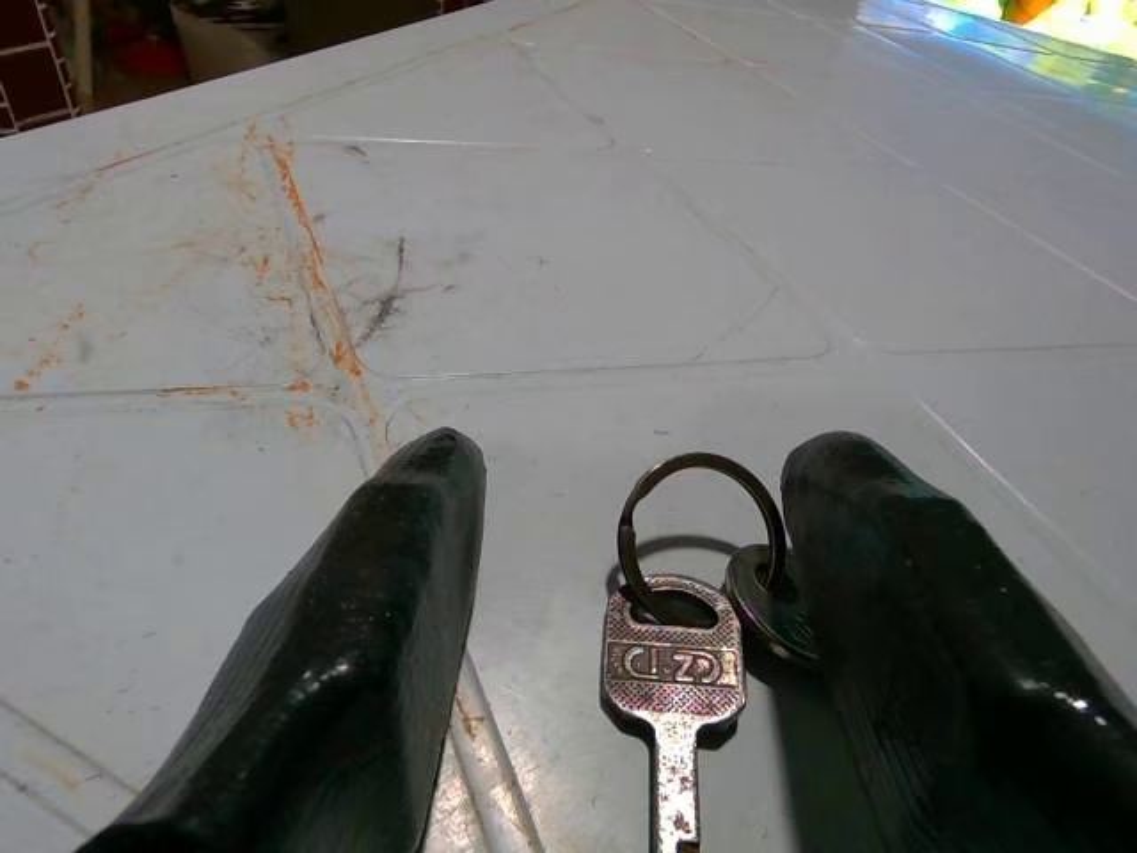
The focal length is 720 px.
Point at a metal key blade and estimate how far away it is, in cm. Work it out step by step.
Pixel: (672, 676)
Edge pixels: (622, 714), (736, 714)
Apparent size = 736 - 622 = 114 px
Real size ≈ 1.4 cm
Distance from the camera = focal length · real size / apparent size = 720 · 1.4 / 114 = 8.8 cm
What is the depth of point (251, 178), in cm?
18.2
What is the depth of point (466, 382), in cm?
13.8
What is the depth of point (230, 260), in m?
0.15
